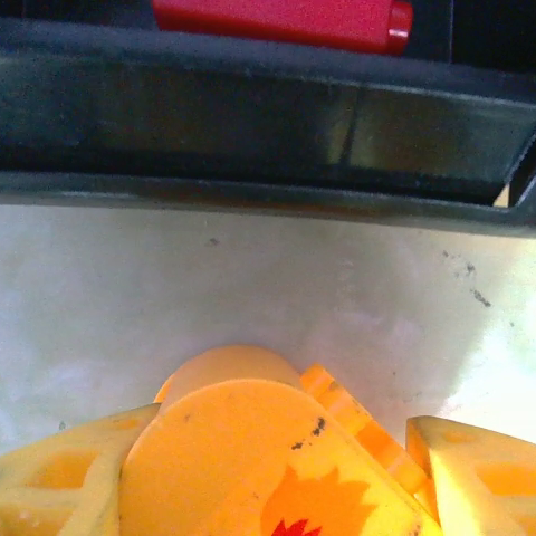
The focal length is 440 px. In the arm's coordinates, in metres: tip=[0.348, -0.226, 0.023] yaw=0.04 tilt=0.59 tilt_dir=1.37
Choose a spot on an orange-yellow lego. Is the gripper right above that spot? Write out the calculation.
Orange-yellow lego: pixel (254, 447)
Going straight down, the gripper lands at: (292, 404)
Error right in the image ≈ -0.010 m
Error up in the image ≈ 0.000 m
Image right, in the arm's axes = (cos(yaw), sin(yaw)) = (cos(0.04), sin(0.04)) = (0.999, 0.040)
Image up, in the arm's axes = (-sin(yaw), cos(yaw)) = (-0.040, 0.999)
Move = error right * image right + error up * image up = -0.010 * (0.999, 0.040) + 0.000 * (-0.040, 0.999) = (-0.010, 0.000) m
New position = tip + move = (0.348, -0.226) + (-0.010, 0.000) = (0.338, -0.226) m
Length of the move = sqrt((-0.010)^2 + 0.000^2) = 0.010 m
Lined up (within 0.02 m)? 0.010 < 0.02, so yes
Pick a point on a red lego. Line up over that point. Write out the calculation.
Red lego: pixel (276, 22)
Going straight down, the gripper lands at: (292, 404)
Error right in the image ≈ -0.007 m
Error up in the image ≈ 0.066 m
Image right, in the arm's axes = (cos(yaw), sin(yaw)) = (cos(0.04), sin(0.04)) = (0.999, 0.040)
Image up, in the arm's axes = (-sin(yaw), cos(yaw)) = (-0.040, 0.999)
Move = error right * image right + error up * image up = -0.007 * (0.999, 0.040) + 0.066 * (-0.040, 0.999) = (-0.010, 0.066) m
New position = tip + move = (0.348, -0.226) + (-0.010, 0.066) = (0.338, -0.160) m
Length of the move = sqrt((-0.010)^2 + 0.066^2) = 0.067 m
Already lined up (within 0.02 m)? 0.067 >= 0.02, so no
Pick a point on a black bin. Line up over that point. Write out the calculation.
Black bin: pixel (242, 134)
Going straight down, the gripper lands at: (292, 404)
Error right in the image ≈ -0.013 m
Error up in the image ≈ 0.048 m
Image right, in the arm's axes = (cos(yaw), sin(yaw)) = (cos(0.04), sin(0.04)) = (0.999, 0.040)
Image up, in the arm's axes = (-sin(yaw), cos(yaw)) = (-0.040, 0.999)
Move = error right * image right + error up * image up = -0.013 * (0.999, 0.040) + 0.048 * (-0.040, 0.999) = (-0.015, 0.047) m
New position = tip + move = (0.348, -0.226) + (-0.015, 0.047) = (0.333, -0.179) m
Length of the move = sqrt((-0.015)^2 + 0.047^2) = 0.049 m
Already lined up (within 0.02 m)? 0.049 >= 0.02, so no
